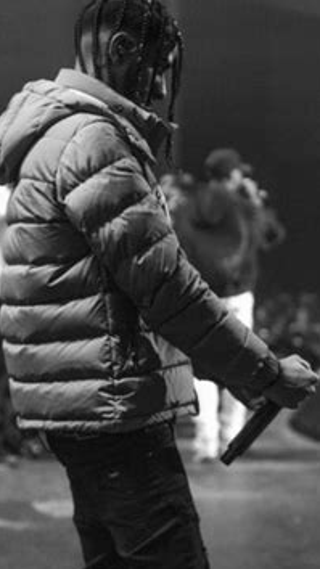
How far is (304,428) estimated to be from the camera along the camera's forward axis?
814 centimetres

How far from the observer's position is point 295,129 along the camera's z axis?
1382cm

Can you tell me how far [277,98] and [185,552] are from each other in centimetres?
1187

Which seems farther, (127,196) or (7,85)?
(7,85)

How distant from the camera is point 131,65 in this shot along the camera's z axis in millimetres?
2247

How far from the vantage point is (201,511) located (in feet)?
18.5

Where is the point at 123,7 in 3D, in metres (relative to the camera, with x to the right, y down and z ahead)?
(-0.07, -0.53, 2.22)

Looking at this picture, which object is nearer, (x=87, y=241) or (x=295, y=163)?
(x=87, y=241)

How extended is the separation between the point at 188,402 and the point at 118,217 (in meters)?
0.45

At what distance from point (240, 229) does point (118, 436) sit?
4444mm

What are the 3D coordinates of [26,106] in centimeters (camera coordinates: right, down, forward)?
(-26, -34, 223)

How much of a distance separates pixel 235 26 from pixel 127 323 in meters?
11.3

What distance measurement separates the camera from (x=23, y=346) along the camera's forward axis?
224 centimetres

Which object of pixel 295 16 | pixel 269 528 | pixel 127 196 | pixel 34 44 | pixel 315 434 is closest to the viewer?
pixel 127 196

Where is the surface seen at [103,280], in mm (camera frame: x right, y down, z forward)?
(-105, -7, 2142)

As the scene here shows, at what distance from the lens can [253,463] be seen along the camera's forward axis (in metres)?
7.05

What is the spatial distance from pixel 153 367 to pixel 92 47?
2.07 feet

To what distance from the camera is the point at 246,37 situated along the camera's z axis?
1314cm

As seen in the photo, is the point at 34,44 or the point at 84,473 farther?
the point at 34,44

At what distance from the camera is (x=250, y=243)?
6.63 m

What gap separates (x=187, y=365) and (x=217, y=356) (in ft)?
0.71

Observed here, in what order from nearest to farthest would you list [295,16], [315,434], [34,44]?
[315,434]
[34,44]
[295,16]

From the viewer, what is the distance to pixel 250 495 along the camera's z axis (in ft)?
19.9
